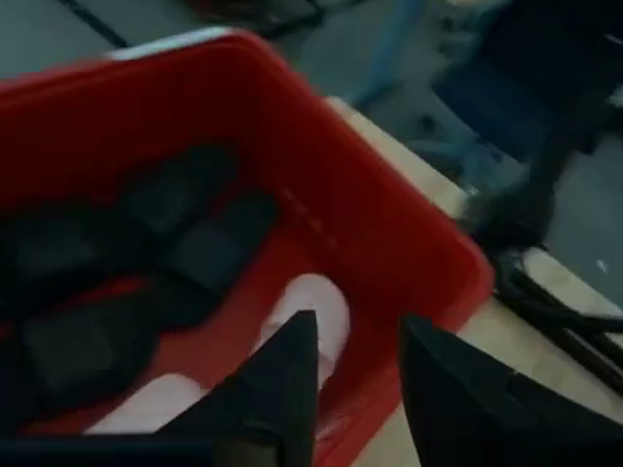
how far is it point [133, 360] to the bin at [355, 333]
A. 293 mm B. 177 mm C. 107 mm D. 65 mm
A

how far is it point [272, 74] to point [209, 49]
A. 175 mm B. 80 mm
B

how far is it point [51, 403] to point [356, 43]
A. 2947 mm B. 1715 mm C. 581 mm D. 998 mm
A

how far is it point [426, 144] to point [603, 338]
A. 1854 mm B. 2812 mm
A

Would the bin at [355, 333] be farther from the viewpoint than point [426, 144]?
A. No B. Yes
A

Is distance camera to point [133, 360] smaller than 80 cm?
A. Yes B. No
A

